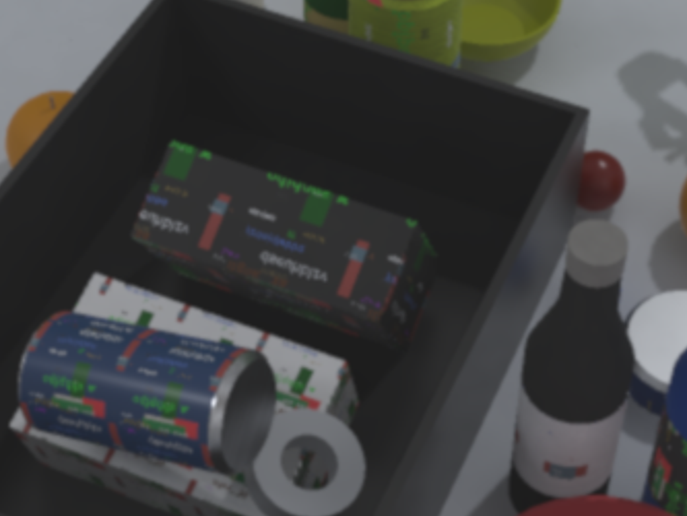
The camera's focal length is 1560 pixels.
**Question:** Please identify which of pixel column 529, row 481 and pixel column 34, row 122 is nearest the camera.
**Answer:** pixel column 529, row 481

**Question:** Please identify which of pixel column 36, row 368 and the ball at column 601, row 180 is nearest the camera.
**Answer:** pixel column 36, row 368

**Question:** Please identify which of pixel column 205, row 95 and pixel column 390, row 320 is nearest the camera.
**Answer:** pixel column 390, row 320

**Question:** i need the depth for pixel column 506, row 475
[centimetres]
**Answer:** 94.6

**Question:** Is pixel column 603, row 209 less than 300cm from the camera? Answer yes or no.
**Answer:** yes

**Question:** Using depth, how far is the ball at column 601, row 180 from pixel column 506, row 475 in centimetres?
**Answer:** 22.5

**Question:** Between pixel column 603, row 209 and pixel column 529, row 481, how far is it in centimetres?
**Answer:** 24.7

